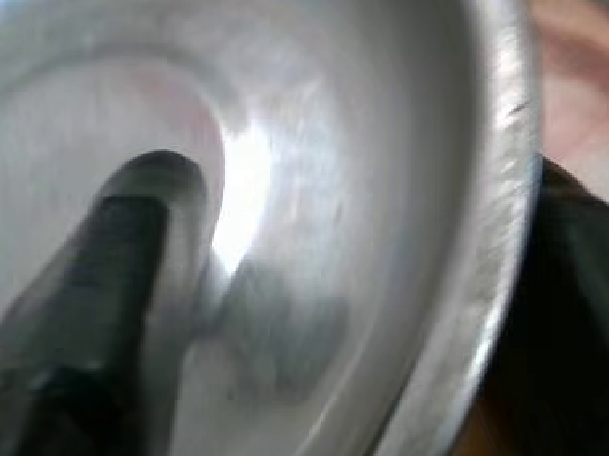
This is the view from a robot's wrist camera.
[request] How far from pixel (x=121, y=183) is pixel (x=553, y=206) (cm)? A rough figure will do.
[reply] 5
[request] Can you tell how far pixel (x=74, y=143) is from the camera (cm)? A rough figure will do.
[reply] 14
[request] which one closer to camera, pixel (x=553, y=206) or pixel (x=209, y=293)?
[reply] pixel (x=553, y=206)
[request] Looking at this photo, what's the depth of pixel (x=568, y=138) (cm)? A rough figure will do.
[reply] 11
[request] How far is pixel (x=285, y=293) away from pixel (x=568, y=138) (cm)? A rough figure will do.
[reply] 5
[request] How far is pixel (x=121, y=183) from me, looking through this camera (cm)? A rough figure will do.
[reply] 9
